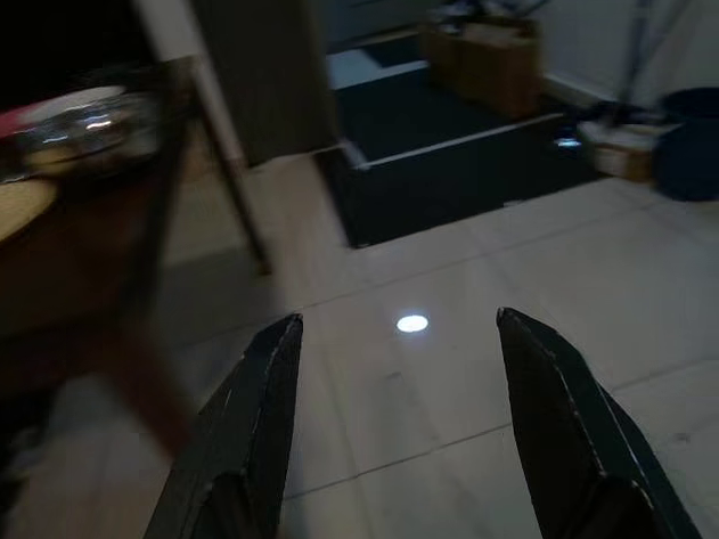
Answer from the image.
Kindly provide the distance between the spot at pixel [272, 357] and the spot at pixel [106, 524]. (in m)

1.054 m.

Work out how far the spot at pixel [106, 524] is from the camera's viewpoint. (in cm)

90.3 cm.

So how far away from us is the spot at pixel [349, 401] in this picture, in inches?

41.1 in.

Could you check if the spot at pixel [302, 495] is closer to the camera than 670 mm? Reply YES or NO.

NO.

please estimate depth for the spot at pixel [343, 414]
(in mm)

1023 mm.

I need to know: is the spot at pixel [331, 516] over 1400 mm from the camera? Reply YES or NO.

NO.

